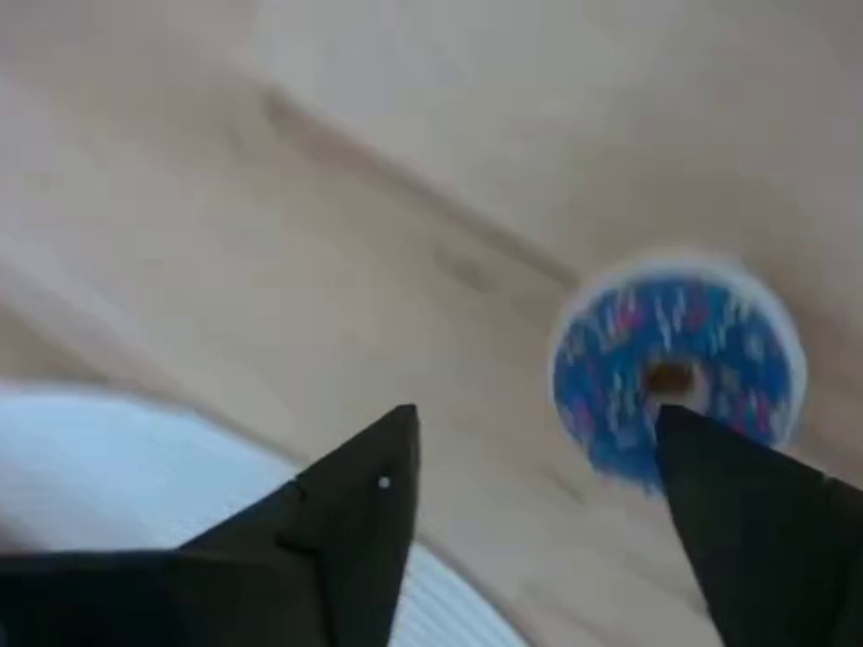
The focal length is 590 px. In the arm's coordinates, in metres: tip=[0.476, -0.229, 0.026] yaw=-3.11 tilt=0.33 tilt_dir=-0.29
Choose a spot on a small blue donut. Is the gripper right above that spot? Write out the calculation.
Small blue donut: pixel (676, 374)
Spot straight below the gripper: (553, 401)
Gap right in the image ≈ 0.024 m
Gap up in the image ≈ 0.008 m
Image right, in the arm's axes = (cos(yaw), sin(yaw)) = (cos(-3.11), sin(-3.11)) = (-1.000, -0.032)
Image up, in the arm's axes = (-sin(yaw), cos(yaw)) = (0.032, -1.000)
Move = gap right * image right + gap up * image up = 0.024 * (-1.000, -0.032) + 0.008 * (0.032, -1.000) = (-0.024, -0.009) m
Target = tip + move = (0.476, -0.229) + (-0.024, -0.009) = (0.452, -0.238) m
Distance to move = sqrt((-0.024)^2 + (-0.009)^2) = 0.026 m
Lined up (within 0.02 m)? 0.026 >= 0.02, so no
